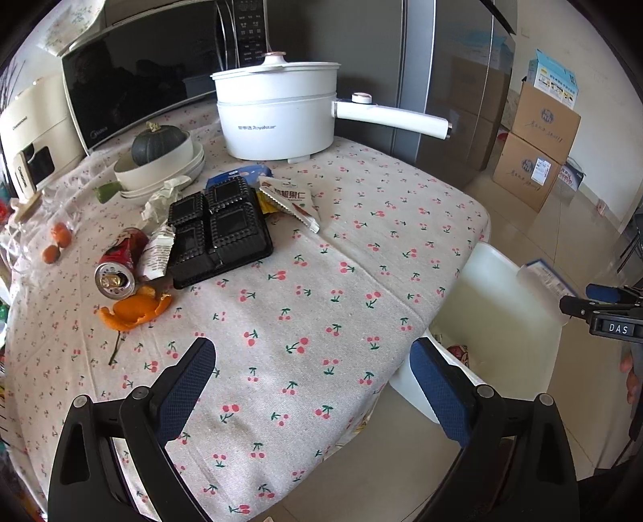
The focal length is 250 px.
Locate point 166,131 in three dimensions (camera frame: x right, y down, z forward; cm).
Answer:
(-24.8, -23.3, 30.9)

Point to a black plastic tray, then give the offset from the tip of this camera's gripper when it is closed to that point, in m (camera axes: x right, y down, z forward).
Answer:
(219, 232), offset (-0.091, -0.072, 0.092)

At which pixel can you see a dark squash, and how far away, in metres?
(158, 152), 0.304 metres

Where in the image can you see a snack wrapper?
[291,198]

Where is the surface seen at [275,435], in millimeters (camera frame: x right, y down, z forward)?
(-28, 119, 148)

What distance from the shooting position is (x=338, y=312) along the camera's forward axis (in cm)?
20.8

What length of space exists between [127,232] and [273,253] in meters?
0.176

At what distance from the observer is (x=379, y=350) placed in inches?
7.25

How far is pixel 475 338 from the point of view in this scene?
43.3cm

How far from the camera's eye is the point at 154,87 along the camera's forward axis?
1.038ft

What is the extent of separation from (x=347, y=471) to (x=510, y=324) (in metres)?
0.413

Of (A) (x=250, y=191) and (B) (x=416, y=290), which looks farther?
(A) (x=250, y=191)

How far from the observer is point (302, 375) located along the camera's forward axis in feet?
0.573

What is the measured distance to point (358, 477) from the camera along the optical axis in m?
0.339

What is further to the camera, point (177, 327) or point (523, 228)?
point (523, 228)

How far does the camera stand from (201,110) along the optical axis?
448 millimetres

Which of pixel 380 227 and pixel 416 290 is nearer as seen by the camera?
pixel 416 290

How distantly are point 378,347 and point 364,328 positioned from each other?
2.0cm

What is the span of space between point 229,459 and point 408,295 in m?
0.208

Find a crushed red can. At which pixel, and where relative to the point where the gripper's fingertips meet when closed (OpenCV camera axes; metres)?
(119, 266), offset (-0.192, -0.039, 0.056)

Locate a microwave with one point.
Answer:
(136,76)

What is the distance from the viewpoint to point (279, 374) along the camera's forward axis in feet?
0.576

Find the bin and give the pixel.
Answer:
(498, 321)
